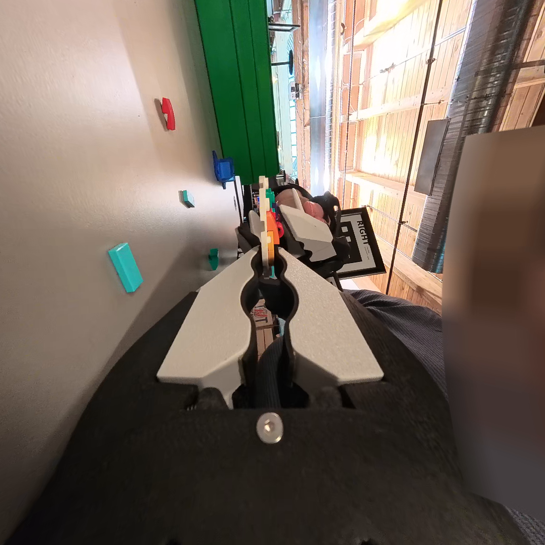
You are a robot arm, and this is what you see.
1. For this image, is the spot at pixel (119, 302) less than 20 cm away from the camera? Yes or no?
yes
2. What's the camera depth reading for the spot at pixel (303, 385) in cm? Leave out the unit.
7.7
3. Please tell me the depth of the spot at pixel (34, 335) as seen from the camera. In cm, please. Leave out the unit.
4.9
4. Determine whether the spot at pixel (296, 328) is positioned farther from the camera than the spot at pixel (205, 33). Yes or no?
no
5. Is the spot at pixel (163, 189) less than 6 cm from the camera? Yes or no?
no
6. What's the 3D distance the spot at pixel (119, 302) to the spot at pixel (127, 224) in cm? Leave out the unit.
3.2
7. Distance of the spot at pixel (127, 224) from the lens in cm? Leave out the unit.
8.9
